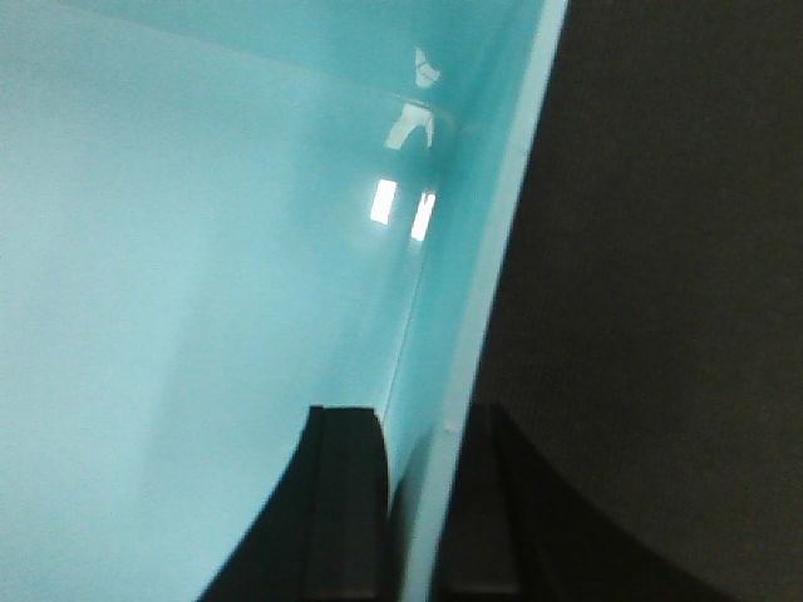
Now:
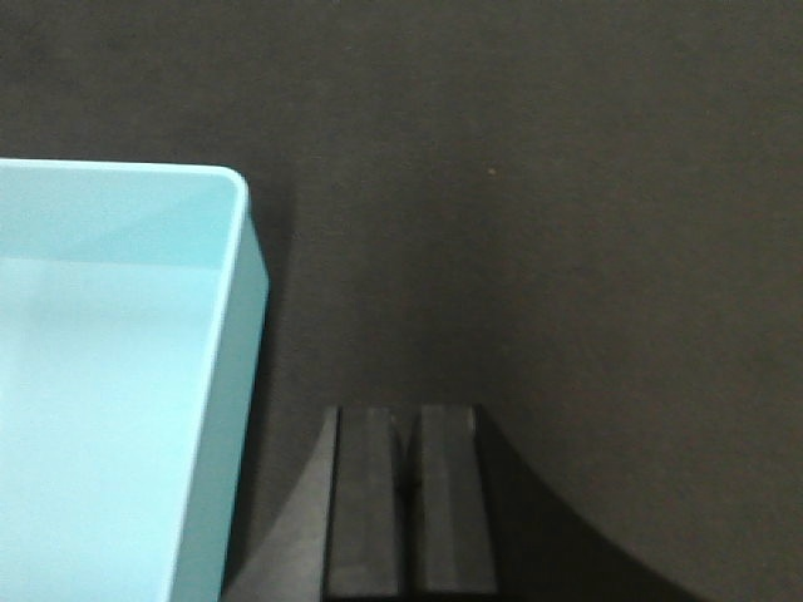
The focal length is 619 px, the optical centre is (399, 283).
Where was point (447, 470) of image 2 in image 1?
on the gripper
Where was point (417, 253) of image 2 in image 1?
[680, 184]
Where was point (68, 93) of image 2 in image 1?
out of view
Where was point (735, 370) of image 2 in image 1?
out of view
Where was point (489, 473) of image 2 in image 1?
on the gripper
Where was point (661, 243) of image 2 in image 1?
out of view
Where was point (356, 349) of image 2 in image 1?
[570, 310]
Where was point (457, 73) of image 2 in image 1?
out of view
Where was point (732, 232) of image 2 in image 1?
out of view
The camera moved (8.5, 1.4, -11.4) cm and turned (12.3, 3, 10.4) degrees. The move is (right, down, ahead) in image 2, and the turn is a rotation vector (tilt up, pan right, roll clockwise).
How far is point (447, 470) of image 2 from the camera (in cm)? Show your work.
Match in image 1: it moves with the camera, so can't triangulate
Depth by eye: about 9.4 cm
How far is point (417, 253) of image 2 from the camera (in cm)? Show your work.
Match in image 1: (680, 184)
Lens distortion: small
With the camera's turn undone = (680, 184) rotated by (-12.3, -3, -10.4) degrees = (627, 274)
Parallax in x = 627 - 417 = 210 px
Pixels from centre = 627 - 399 = 228 px
Depth = (focal length * move right - pixels from centre * move ahead) / parallax = (619 * 8.5 - 228 * (-11.4)) / 210 = (5261.5 - (-2599.2)) / 210 = 7860.7 / 210 = 37.4 cm
